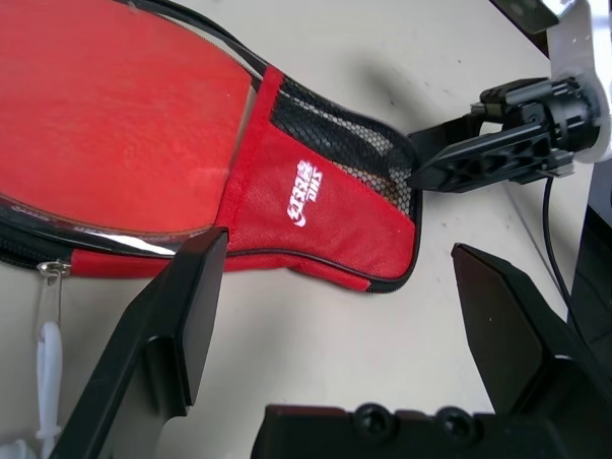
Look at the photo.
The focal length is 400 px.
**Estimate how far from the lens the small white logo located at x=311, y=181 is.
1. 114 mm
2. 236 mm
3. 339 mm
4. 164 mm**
2. 236 mm

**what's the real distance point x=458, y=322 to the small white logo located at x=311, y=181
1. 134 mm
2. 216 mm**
1. 134 mm

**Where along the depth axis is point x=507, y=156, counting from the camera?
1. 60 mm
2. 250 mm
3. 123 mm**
2. 250 mm

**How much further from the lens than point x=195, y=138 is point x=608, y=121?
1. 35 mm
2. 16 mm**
1. 35 mm

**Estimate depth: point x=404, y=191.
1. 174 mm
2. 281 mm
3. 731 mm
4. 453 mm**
2. 281 mm

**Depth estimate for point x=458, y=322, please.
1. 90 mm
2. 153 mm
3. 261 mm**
3. 261 mm

